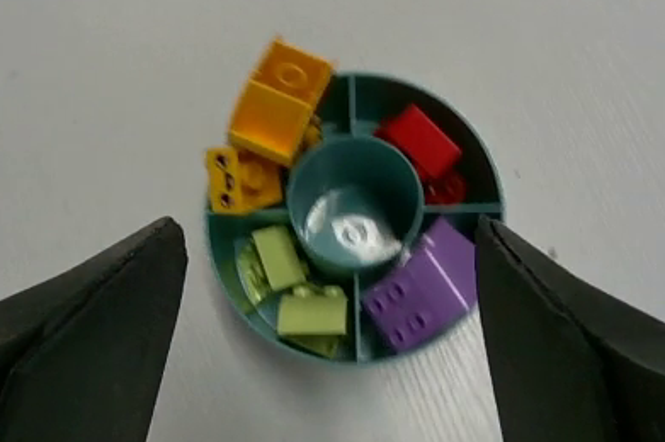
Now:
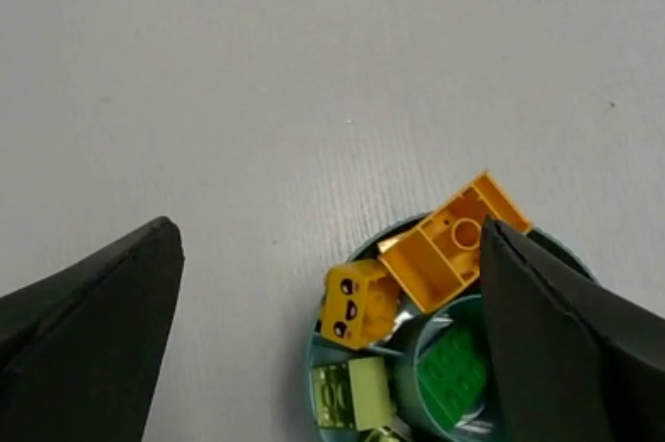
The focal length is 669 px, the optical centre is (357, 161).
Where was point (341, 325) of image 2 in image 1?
[225, 197]
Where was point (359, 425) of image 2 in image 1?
[274, 286]
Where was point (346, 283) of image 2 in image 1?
[220, 159]
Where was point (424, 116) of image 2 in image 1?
[305, 21]
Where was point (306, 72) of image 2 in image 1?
[190, 8]
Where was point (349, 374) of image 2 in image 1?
[256, 246]
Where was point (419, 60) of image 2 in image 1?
out of view
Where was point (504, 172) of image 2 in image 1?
[389, 53]
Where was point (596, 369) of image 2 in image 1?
on the gripper
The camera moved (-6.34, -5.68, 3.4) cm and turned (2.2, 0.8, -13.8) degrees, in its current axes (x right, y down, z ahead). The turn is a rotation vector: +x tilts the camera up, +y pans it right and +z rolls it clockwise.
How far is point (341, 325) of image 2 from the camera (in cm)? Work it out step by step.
In image 1: (225, 197)
Lens distortion: small
Corrected for the turn = (225, 197) rotated by (-2.2, -0.8, 13.8) degrees = (207, 189)
Shift in y = 189 - 325 = -136 px
Pixels from centre = 189 - 161 = 28 px
Depth = (focal length * move down - pixels from centre * move ahead) / shift = (669 * (-5.68) - 28 * 3.4) / (-136) = (-3799.92 - 95.2) / (-136) = -3895.12 / (-136) = 28.6 cm
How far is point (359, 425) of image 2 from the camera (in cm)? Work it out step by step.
In image 1: (274, 286)
Lens distortion: small
Corrected for the turn = (274, 286) rotated by (-2.2, -0.8, 13.8) degrees = (233, 288)
Shift in y = 288 - 425 = -137 px
Pixels from centre = 288 - 161 = 127 px
Depth = (focal length * move down - pixels from centre * move ahead) / shift = (669 * (-5.68) - 127 * 3.4) / (-137) = (-3799.92 - 431.8) / (-137) = -4231.72 / (-137) = 30.9 cm
